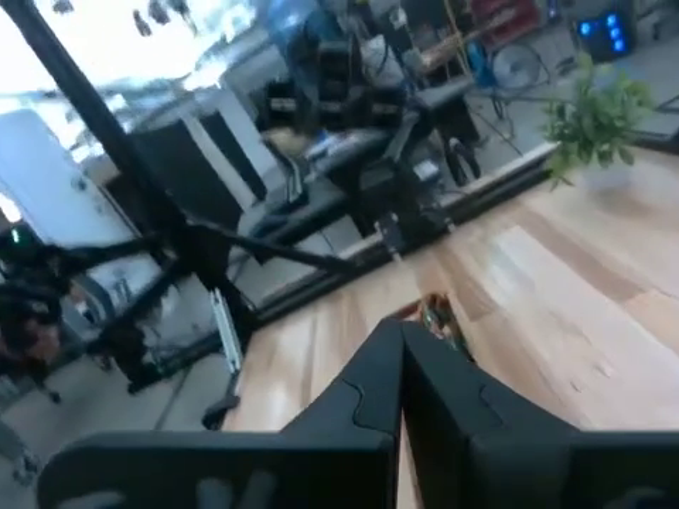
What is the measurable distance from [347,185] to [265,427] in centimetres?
75.7

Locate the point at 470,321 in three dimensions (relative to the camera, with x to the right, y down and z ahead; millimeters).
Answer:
(155, 80, 538)

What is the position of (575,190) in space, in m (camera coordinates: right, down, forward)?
(0.358, -0.098, 0.683)

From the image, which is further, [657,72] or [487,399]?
[657,72]

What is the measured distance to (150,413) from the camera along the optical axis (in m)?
2.908

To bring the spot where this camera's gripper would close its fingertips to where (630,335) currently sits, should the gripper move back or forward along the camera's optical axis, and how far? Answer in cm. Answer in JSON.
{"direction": "forward", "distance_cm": 28.6}

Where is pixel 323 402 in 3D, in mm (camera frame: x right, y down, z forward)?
(-2, 21, 67)

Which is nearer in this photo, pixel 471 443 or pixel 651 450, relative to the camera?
pixel 651 450

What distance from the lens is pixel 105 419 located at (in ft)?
10.478

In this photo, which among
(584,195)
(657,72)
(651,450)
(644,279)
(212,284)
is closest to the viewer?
(651,450)

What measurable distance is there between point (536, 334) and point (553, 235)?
7.87 inches

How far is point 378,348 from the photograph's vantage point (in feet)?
0.290

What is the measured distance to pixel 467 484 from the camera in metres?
0.060

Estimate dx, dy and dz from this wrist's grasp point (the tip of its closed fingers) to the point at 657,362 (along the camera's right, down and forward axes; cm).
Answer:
(24.2, 6.8, 25.0)

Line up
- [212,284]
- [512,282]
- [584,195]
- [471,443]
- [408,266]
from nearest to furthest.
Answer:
[471,443], [512,282], [584,195], [408,266], [212,284]

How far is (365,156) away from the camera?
115.7 cm

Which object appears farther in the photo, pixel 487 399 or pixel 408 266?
pixel 408 266

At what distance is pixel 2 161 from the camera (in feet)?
11.684

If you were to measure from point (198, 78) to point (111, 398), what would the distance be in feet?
9.119

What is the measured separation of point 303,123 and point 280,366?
14.01 inches

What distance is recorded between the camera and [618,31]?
4303mm

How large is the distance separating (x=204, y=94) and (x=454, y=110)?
3513 millimetres

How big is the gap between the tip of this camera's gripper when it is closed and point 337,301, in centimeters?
69.0

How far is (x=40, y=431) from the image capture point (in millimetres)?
3615

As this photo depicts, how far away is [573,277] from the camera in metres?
0.507

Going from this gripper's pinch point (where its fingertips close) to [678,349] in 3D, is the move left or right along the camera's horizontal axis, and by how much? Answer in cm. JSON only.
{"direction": "right", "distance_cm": 26.0}

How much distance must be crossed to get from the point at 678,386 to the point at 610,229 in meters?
0.265
